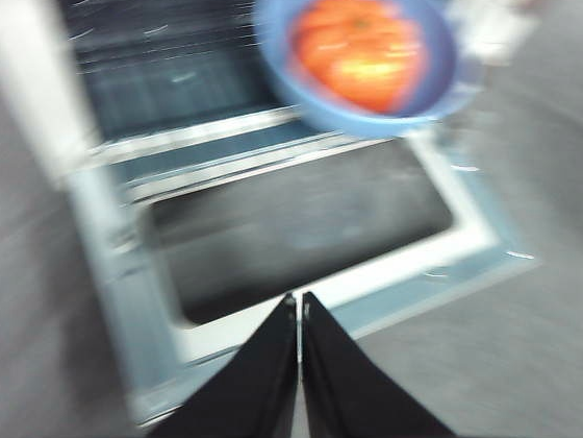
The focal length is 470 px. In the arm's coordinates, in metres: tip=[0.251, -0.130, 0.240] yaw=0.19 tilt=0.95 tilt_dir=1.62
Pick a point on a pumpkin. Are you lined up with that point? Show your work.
Pumpkin: pixel (360, 50)
Where the gripper would land if it went straight down: (240, 423)
Error right in the picture ≈ 0.053 m
Error up in the picture ≈ 0.201 m
Picture right, in the arm's axes = (cos(yaw), sin(yaw)) = (cos(0.19), sin(0.19)) = (0.982, 0.189)
Picture up, in the arm's axes = (-sin(yaw), cos(yaw)) = (-0.189, 0.982)
Move = error right * picture right + error up * picture up = 0.053 * (0.982, 0.189) + 0.201 * (-0.189, 0.982) = (0.014, 0.207) m
Target = tip + move = (0.251, -0.130) + (0.014, 0.207) = (0.265, 0.077) m
Distance to move = sqrt(0.014^2 + 0.207^2) = 0.207 m
Lined up (within 0.02 m)? 0.207 >= 0.02, so no
